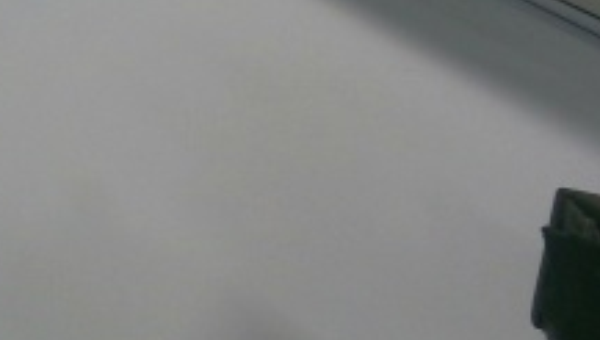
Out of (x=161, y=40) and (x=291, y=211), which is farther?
(x=161, y=40)

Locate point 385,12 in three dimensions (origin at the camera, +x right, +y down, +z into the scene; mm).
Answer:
(29, -55, 221)

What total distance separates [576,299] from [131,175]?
122 millimetres

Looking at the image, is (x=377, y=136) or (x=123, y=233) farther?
(x=377, y=136)

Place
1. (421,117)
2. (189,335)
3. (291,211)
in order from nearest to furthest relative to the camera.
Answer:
(189,335)
(291,211)
(421,117)

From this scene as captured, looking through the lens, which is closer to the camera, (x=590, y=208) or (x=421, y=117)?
(x=590, y=208)

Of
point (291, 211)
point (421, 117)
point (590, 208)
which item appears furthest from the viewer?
point (421, 117)

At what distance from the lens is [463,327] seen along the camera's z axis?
0.159 metres

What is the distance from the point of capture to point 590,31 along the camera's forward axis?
0.219 m

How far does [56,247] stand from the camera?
0.158m

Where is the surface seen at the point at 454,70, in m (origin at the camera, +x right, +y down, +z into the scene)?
(0.049, -0.032, 0.208)

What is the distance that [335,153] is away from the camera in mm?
185

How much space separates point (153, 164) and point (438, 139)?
86mm

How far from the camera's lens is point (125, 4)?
0.214 m

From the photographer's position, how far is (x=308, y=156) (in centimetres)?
18.4

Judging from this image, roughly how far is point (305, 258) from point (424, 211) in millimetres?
37

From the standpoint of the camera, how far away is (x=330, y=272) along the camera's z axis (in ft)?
0.536

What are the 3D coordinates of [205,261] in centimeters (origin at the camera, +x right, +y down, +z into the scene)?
(-2.6, 2.5, 16.1)

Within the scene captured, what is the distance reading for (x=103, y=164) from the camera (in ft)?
0.573

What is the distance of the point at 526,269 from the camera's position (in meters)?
0.170

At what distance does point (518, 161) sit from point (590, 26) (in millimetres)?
61

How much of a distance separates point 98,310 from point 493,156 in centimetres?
12.2

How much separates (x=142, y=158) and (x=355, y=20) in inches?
3.60
